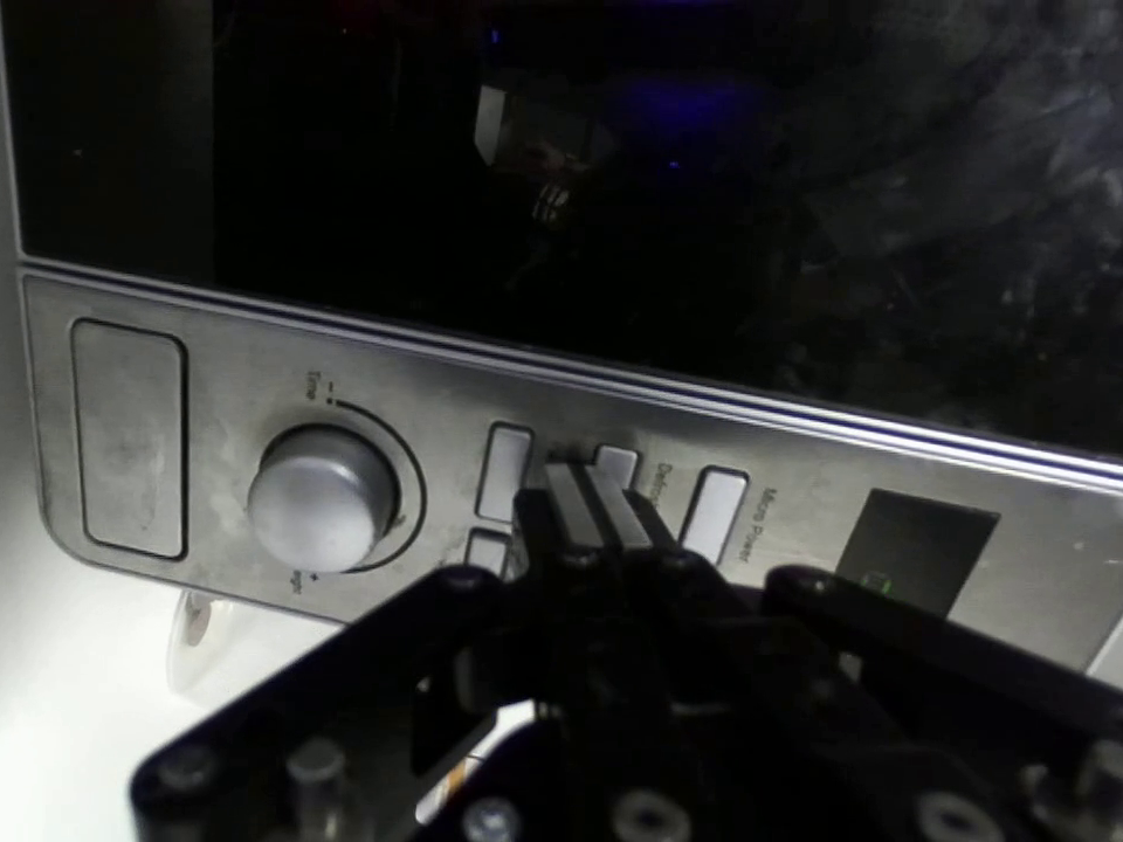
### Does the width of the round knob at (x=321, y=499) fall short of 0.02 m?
no

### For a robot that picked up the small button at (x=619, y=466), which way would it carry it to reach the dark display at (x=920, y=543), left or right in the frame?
right

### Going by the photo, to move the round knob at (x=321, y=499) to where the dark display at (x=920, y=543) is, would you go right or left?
right

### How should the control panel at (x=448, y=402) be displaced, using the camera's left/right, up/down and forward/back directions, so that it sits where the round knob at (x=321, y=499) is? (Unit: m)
left 0.028 m / down 0.021 m / forward 0.005 m

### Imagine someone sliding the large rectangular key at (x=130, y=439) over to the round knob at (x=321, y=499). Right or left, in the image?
right

